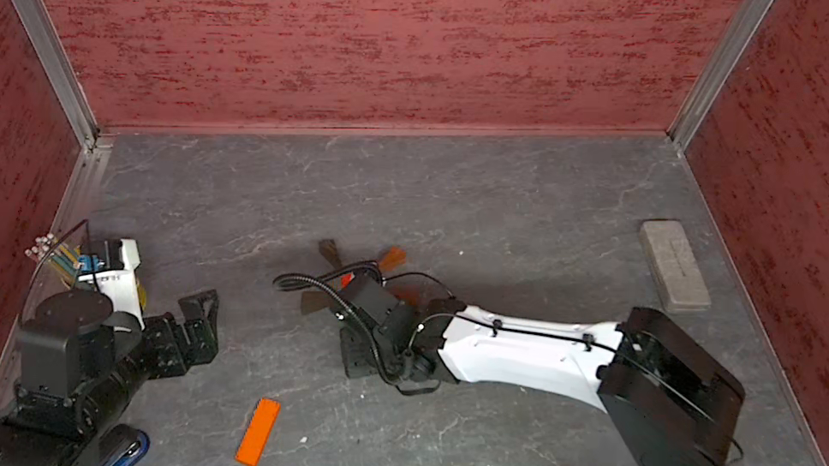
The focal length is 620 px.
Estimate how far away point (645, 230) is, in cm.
106.2
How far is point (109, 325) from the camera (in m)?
0.49
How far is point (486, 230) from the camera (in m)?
1.09
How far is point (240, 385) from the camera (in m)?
0.91
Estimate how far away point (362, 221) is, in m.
1.11
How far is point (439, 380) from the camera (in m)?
0.66
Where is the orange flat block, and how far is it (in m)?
(264, 417), 0.872 m
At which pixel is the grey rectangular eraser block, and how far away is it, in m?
(665, 241), 1.037 m
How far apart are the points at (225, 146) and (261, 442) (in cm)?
58.0
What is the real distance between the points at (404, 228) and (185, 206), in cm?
39.7
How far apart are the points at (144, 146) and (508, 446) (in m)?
0.84
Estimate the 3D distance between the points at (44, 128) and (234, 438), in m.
0.66
